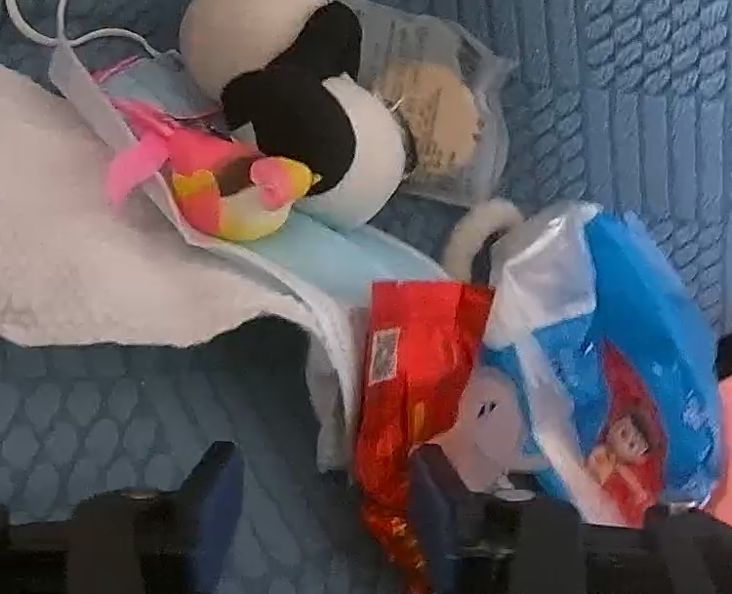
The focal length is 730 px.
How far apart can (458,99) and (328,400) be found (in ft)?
0.496

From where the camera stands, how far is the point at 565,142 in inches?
12.13

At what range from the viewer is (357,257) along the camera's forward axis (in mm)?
229

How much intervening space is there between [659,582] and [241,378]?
0.519ft

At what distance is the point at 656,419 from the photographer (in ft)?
0.868

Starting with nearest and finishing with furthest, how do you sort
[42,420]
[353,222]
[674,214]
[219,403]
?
1. [42,420]
2. [219,403]
3. [353,222]
4. [674,214]

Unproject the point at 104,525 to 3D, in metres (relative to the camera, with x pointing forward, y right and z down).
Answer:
(0.089, -0.034, 0.030)

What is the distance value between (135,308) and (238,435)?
54 millimetres

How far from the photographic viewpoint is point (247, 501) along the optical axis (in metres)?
0.202

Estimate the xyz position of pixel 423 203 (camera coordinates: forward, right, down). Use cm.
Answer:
(30.7, 2.4, -3.9)

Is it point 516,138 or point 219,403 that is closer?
point 219,403

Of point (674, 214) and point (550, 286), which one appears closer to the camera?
point (550, 286)

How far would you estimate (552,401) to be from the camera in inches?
10.06

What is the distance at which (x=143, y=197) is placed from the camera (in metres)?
0.191

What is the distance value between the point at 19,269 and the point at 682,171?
0.264 meters

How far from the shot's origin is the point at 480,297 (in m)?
0.229

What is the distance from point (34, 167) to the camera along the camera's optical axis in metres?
0.183

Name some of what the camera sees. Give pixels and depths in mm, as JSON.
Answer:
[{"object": "red foil packet", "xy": [406, 381], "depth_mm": 205}, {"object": "blue tissue pack", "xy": [621, 342], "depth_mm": 261}, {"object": "small pink-and-yellow toy", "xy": [230, 185], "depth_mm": 196}, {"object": "face mask", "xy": [318, 255], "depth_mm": 218}, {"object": "white paper towel", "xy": [16, 244], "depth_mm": 174}, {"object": "panda plush", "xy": [299, 98], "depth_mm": 202}]
